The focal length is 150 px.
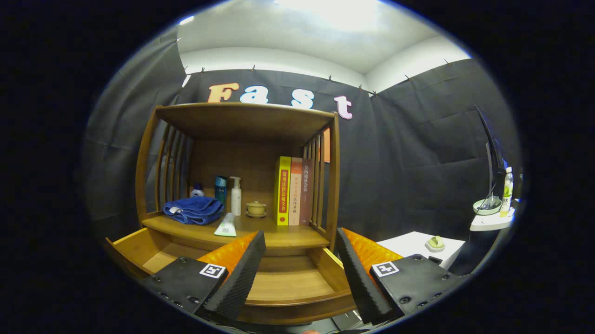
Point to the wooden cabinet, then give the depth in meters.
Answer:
[242,171], 0.641 meters

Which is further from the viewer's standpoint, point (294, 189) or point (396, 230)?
point (396, 230)

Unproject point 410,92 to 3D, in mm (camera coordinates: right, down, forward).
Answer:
(1090, -938, 1019)

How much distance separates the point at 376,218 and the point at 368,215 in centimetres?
11.6

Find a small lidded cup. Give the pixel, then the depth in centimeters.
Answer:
(256, 209), 57.8 centimeters

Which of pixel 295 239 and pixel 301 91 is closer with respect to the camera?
pixel 295 239

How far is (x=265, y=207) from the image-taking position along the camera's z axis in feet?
2.07

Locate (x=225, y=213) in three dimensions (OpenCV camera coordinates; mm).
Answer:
(-333, 200, 582)

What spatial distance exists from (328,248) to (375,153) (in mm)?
1167

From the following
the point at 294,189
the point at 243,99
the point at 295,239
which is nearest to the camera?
the point at 295,239

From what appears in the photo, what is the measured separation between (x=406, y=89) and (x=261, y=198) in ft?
5.73

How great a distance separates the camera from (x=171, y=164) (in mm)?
439

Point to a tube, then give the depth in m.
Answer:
(227, 225), 0.386 m

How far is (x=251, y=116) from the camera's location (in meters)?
0.42

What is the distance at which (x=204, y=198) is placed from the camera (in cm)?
43.7

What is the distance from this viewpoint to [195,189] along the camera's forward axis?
55.2cm

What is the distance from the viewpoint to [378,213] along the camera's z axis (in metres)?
1.21

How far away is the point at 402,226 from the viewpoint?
104.8cm

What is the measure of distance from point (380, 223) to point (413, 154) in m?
0.78

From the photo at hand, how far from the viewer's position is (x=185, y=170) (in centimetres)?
54.9
